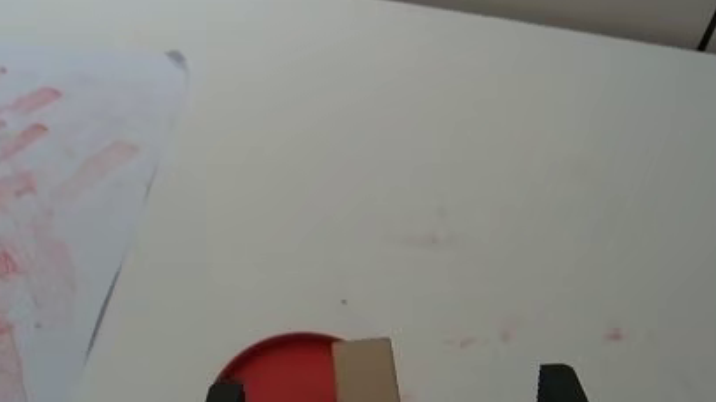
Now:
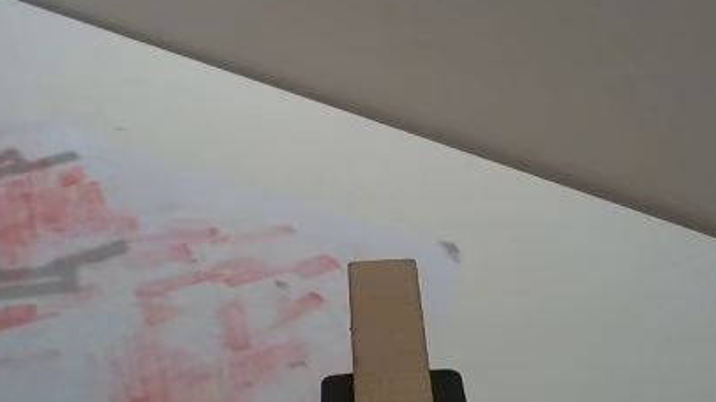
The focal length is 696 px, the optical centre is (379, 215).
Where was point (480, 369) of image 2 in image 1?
[215, 160]
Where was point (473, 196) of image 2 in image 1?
[195, 9]
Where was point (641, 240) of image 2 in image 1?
[365, 23]
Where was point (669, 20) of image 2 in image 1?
out of view
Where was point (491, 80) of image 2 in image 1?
out of view
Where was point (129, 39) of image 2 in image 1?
out of view
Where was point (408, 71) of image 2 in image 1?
out of view
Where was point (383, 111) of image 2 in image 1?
out of view
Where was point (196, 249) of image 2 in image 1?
out of view
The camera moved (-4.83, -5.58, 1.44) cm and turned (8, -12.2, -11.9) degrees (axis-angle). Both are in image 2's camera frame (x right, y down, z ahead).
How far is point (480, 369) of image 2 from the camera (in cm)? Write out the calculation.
In image 1: (215, 160)
Lens distortion: small
Corrected for the turn = (215, 160) rotated by (-8, 12.2, 11.9) degrees = (370, 241)
Shift in y = 241 - 369 = -128 px
Pixels from centre = 241 - 215 = 26 px
Depth = (focal length × move down - pixels from centre × move ahead) / shift = (696 × (-5.58) - 26 × 1.44) / (-128) = (-3883.68 - 37.44) / (-128) = -3921.12 / (-128) = 30.6 cm
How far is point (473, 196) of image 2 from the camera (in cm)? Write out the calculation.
In image 1: (195, 9)
Lens distortion: small
Corrected for the turn = (195, 9) rotated by (-8, 12.2, 11.9) degrees = (383, 98)
Shift in y = 98 - 196 = -98 px
Pixels from centre = 98 - 215 = -117 px
Depth = (focal length × move down - pixels from centre × move ahead) / shift = (696 × (-5.58) - (-117) × 1.44) / (-98) = (-3883.68 - (-168.48)) / (-98) = -3715.2 / (-98) = 37.9 cm
